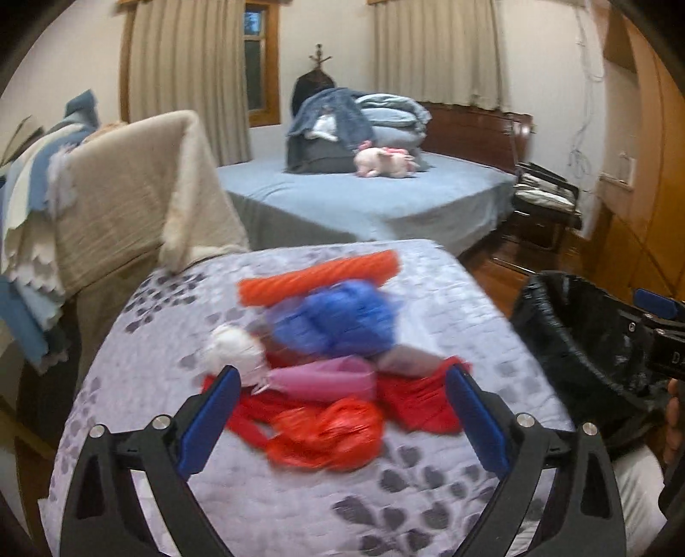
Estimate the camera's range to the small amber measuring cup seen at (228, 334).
I can't tell, because I don't see any small amber measuring cup.

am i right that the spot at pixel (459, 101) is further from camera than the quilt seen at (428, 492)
Yes.

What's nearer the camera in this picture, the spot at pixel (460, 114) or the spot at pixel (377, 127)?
That's the spot at pixel (377, 127).

